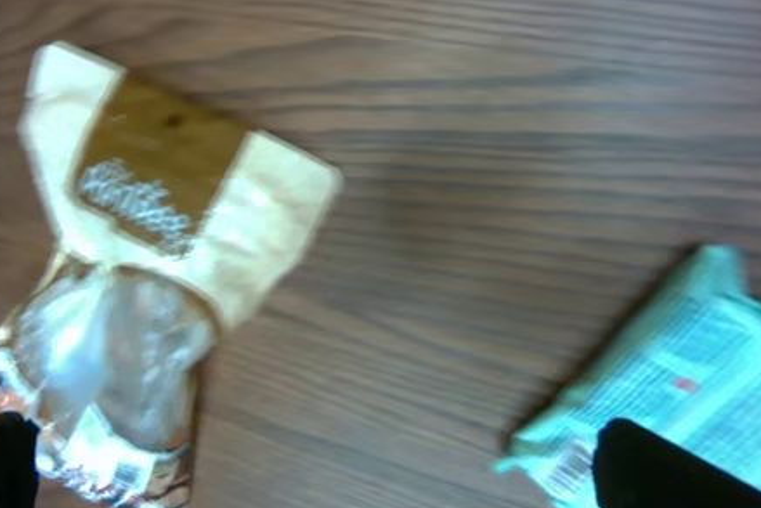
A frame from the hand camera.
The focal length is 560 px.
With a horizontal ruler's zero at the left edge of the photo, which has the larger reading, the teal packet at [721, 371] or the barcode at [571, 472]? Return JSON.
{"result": "the teal packet"}

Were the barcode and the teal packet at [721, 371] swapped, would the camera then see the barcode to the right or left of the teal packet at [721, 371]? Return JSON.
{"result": "right"}

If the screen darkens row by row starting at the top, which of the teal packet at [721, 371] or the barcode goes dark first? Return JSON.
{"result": "the teal packet"}

